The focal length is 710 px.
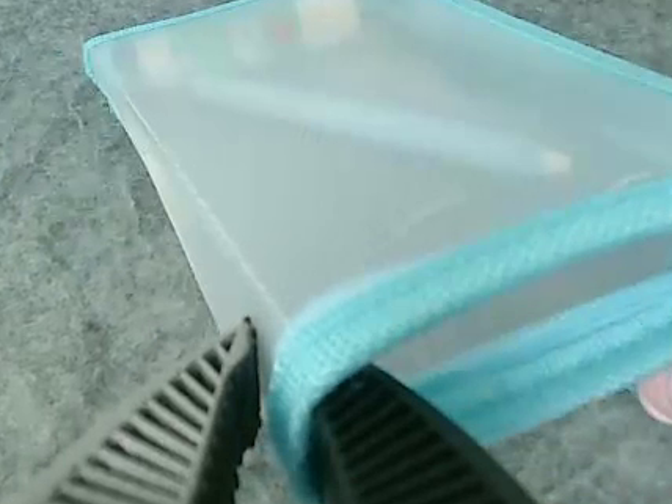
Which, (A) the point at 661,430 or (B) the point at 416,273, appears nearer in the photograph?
(B) the point at 416,273

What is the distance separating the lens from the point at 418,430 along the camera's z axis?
0.10 m

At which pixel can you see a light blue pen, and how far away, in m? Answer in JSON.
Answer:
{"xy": [371, 124], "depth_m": 0.213}

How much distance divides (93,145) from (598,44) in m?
0.19

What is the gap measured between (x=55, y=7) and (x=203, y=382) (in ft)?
0.80

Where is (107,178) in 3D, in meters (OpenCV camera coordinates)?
(-0.080, -0.026, 0.248)

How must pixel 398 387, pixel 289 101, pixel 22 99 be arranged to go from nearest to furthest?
pixel 398 387 < pixel 289 101 < pixel 22 99

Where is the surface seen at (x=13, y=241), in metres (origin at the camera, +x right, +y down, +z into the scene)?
(-0.109, -0.004, 0.240)

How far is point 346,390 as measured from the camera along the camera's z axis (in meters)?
0.11

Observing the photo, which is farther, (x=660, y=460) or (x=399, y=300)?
(x=660, y=460)

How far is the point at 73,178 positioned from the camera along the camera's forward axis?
0.820 feet

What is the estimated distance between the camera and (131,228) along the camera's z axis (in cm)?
23.7

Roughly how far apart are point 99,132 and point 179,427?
18.8 centimetres

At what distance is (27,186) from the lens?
250 mm

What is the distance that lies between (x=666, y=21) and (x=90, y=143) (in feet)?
0.70

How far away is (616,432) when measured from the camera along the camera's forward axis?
190 millimetres

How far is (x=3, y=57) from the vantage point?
0.28 metres

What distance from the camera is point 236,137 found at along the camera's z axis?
0.21 m
